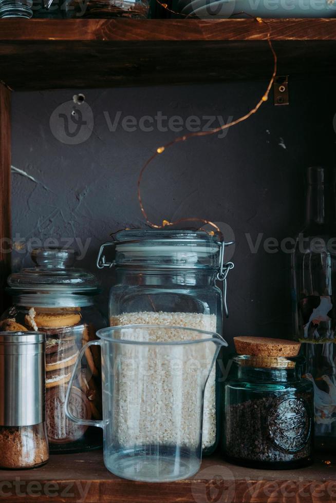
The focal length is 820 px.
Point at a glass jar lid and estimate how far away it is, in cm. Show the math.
Position in the image: (167, 248)
Endpoints: (115, 246), (218, 250)
Span in pixels = √((218 − 115)² + (250 − 246)²) = 103 px
Actual span ≈ 10.5 cm
Depth = focal length × actual span / span in pixels = 820 × 10.5 / 103 = 83.6 cm
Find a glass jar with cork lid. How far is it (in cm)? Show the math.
Position in the image: (268, 405)
Endpoints: (264, 337), (271, 468)
Span in pixels = √((271 − 264)² + (468 − 337)²) = 131 px
Actual span ≈ 12.4 cm
Depth = focal length × actual span / span in pixels = 820 × 12.4 / 131 = 77.6 cm
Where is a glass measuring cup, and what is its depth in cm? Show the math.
Position in the image: (151, 399)
Endpoints: (145, 480), (157, 326)
Span in pixels = √((157 − 145)² + (480 − 326)²) = 154 px
Actual span ≈ 14.2 cm
Depth = focal length × actual span / span in pixels = 820 × 14.2 / 154 = 75.6 cm
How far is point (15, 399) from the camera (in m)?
0.75
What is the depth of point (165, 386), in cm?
75.4
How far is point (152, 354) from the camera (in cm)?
74.6
